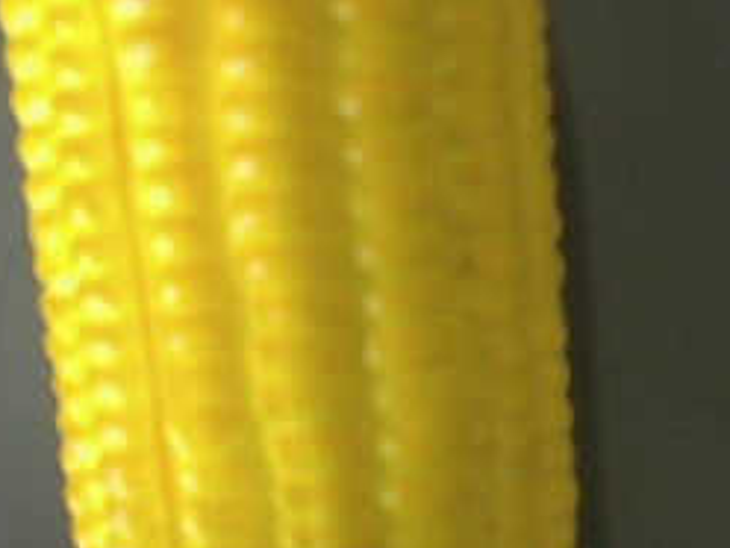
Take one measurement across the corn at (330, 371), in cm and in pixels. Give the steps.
True size ~ 4.7 cm
Endpoints: (56, 392), (564, 354)
Size in pixels = sqrt((564 - 56)**2 + (392 - 354)**2) = 509 px
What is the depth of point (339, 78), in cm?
11.3
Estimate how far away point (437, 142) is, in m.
0.12
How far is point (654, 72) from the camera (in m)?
0.16
